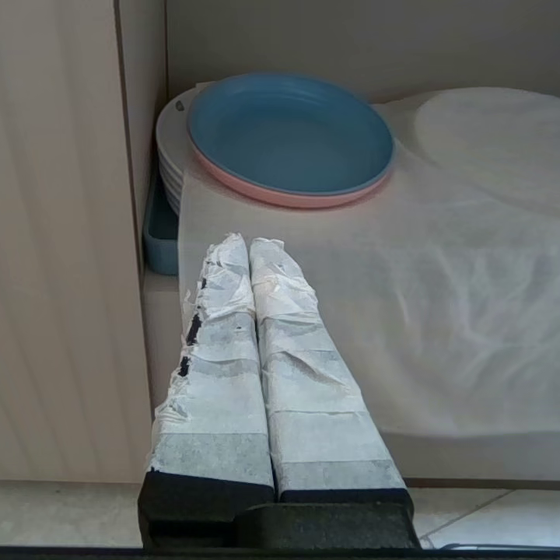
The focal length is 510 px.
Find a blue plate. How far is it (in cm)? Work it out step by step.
Position in the image: (288, 133)
Opposite edges: (189, 114), (392, 153)
Apparent size = sqrt((392 - 189)**2 + (153 - 114)**2) = 207 px
True size ~ 19.5 cm
Depth = focal length * true size / apparent size = 510 * 19.5 / 207 = 48.0 cm
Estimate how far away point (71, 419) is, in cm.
56.7
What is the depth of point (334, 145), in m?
0.499
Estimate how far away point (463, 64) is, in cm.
65.8
